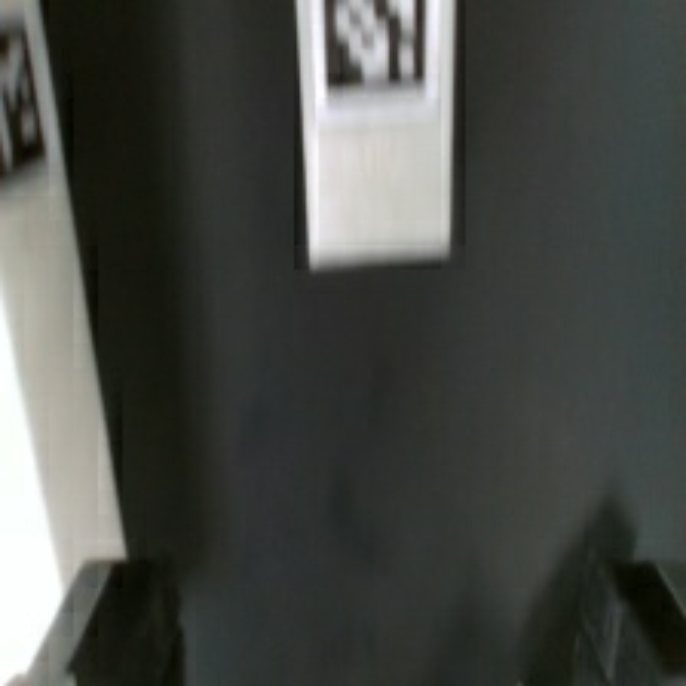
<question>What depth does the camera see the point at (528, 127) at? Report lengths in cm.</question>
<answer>12.7 cm.</answer>
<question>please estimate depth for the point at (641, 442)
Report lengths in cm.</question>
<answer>14.7 cm.</answer>
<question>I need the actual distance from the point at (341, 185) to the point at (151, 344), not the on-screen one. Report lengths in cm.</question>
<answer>7.3 cm.</answer>
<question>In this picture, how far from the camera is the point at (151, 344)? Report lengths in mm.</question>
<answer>143 mm.</answer>
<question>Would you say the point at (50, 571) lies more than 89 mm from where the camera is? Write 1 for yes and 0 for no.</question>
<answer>1</answer>
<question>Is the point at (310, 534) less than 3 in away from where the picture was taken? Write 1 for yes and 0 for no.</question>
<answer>0</answer>
